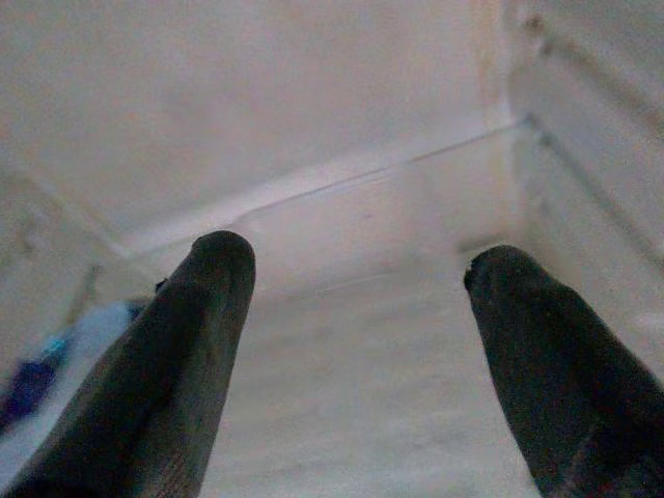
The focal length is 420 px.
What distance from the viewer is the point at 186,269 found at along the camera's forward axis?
0.084 meters

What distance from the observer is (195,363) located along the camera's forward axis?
6.5 centimetres

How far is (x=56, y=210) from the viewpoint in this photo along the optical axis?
30.5 centimetres

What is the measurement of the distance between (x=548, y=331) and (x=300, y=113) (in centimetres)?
23.6

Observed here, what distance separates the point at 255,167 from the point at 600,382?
27.1 cm

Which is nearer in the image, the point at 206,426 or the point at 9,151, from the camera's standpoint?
the point at 206,426

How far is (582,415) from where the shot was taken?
0.060 m

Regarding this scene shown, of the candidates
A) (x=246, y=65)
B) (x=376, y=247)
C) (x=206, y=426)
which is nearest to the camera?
(x=206, y=426)

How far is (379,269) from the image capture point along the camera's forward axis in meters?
0.361

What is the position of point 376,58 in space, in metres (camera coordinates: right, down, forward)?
(0.026, -0.112, 0.253)

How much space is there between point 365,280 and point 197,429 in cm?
30.3

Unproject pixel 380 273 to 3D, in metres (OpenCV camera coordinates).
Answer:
(0.041, 0.026, 0.363)

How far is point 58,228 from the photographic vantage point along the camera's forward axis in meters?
0.302

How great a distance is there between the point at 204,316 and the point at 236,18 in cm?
21.7

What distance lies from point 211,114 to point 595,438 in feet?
0.877

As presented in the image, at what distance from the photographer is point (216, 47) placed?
245 mm

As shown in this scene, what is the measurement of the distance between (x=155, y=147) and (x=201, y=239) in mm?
218

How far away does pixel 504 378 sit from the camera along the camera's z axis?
8.2 cm

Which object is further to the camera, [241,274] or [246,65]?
[246,65]

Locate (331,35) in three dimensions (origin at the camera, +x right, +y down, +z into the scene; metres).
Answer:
(-0.001, -0.121, 0.242)

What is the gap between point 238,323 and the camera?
8.6 cm

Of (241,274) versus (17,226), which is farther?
(17,226)

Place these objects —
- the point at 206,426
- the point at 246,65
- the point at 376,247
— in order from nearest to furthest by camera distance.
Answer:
the point at 206,426 → the point at 246,65 → the point at 376,247
